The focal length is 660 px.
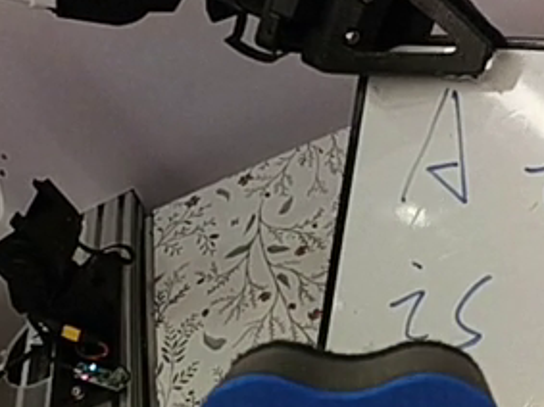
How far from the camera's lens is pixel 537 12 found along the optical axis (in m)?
0.73

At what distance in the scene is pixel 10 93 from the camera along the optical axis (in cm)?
68.1

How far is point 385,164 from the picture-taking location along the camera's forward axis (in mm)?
319

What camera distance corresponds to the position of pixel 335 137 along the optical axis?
715 mm

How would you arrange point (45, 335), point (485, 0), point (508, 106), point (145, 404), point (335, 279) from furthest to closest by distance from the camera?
point (485, 0), point (45, 335), point (145, 404), point (335, 279), point (508, 106)

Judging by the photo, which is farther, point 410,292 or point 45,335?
point 45,335

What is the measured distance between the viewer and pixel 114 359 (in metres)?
0.55

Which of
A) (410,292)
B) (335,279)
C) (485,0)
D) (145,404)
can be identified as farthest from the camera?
(485,0)

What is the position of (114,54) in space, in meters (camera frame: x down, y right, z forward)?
(-0.159, -0.171, 0.681)

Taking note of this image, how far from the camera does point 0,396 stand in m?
0.59

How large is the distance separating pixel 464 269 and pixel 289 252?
0.32 meters

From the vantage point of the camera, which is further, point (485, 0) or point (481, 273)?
point (485, 0)

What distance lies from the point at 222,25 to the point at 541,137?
482mm

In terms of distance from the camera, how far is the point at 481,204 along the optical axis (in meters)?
0.28

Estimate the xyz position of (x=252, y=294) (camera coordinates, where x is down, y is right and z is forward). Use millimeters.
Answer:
(79, -17, 568)

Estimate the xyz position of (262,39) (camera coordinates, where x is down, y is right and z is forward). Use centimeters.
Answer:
(-7.8, -0.5, 30.6)

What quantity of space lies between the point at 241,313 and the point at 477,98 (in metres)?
0.33

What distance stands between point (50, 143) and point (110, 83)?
10.1 cm

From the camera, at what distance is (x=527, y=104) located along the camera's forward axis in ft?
0.87

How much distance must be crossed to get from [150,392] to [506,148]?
1.209 feet

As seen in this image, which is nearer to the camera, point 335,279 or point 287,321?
point 335,279

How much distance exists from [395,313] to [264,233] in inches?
12.93

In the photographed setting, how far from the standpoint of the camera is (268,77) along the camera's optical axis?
2.373 ft
